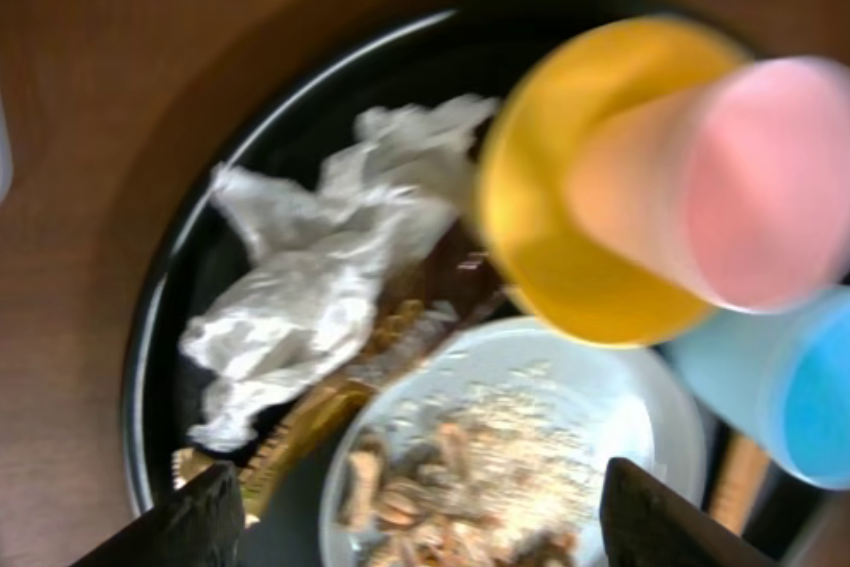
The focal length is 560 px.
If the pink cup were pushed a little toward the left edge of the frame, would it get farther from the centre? no
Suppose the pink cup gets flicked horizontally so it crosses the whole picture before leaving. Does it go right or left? left
